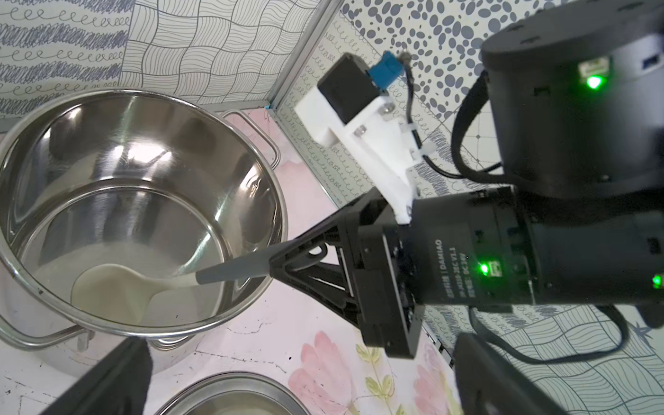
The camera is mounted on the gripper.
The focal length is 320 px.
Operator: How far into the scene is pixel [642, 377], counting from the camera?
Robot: 56.3 centimetres.
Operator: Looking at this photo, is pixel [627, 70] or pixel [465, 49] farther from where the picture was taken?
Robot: Pixel [465, 49].
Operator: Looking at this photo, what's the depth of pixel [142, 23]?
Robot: 42.6 centimetres.
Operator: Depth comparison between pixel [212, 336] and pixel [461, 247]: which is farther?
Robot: Pixel [212, 336].
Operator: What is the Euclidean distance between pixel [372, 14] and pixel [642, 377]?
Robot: 72.6 centimetres.
